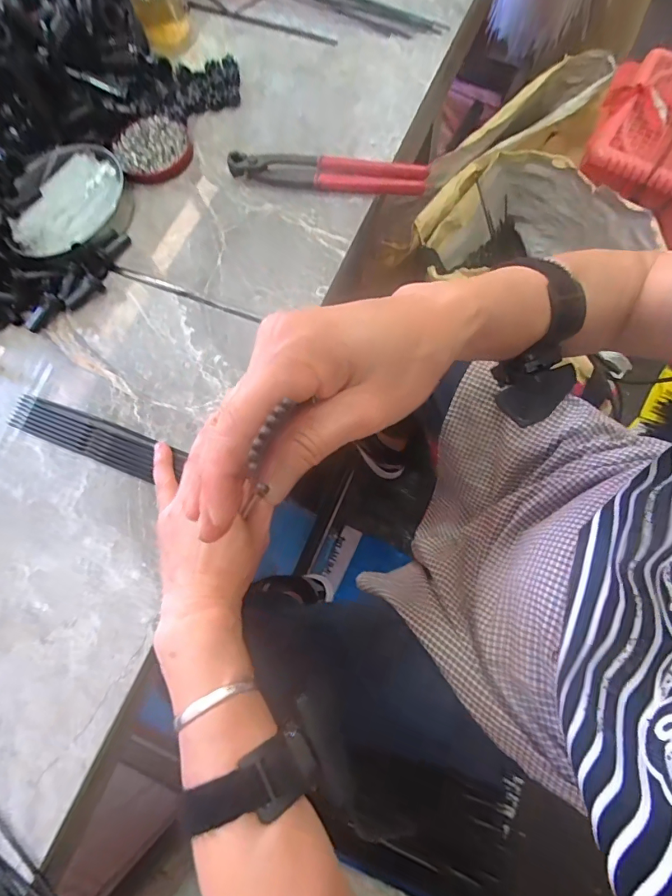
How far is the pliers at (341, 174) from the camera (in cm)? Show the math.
Edge pixels: (228, 166), (426, 181)
True size across the view ≈ 20.5 cm
Apparent size = √((426 − 228)² + (181 − 166)²) = 199 px
Focal length ≈ 440 px
Distance = focal length × true size ÷ apparent size = 440 × 20.5 ÷ 199 = 45.3 cm
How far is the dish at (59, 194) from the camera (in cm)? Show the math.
Edge pixels: (12, 202), (120, 202)
True size across the view ≈ 10.7 cm
Apparent size = 120 − 12 = 108 px
Distance = focal length × true size ÷ apparent size = 440 × 10.7 ÷ 108 = 43.6 cm
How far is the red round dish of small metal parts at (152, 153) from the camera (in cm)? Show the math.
Edge pixels: (112, 149), (193, 149)
True size across the view ≈ 8.6 cm
Apparent size = 193 − 112 = 81 px
Distance = focal length × true size ÷ apparent size = 440 × 8.6 ÷ 81 = 46.7 cm
